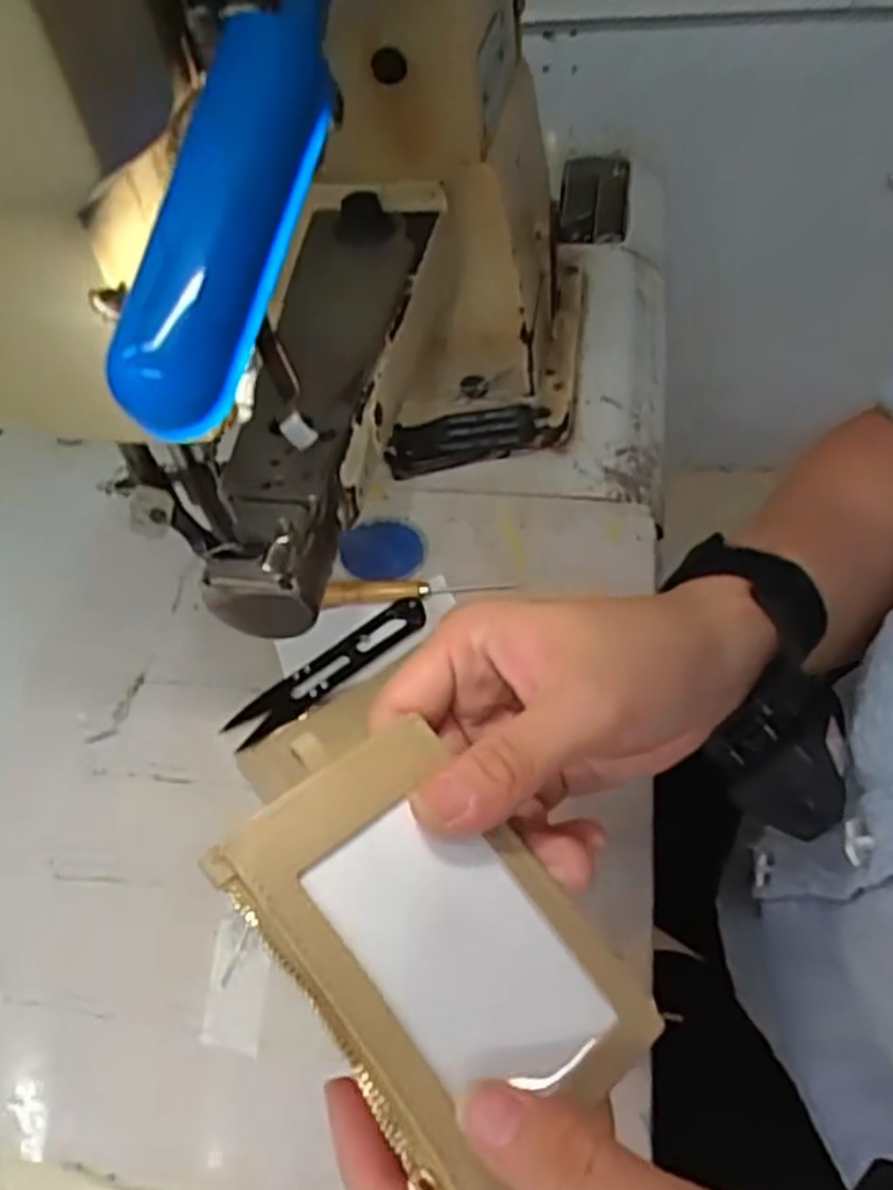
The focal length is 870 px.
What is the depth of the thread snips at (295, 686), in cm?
44.6
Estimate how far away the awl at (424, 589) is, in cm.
47.4
